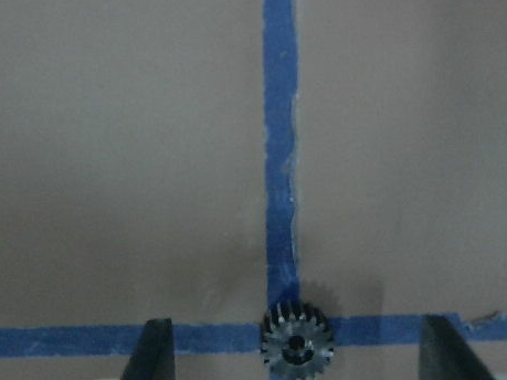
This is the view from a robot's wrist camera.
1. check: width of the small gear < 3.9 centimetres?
Yes
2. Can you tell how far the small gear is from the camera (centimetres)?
About 16.0 centimetres
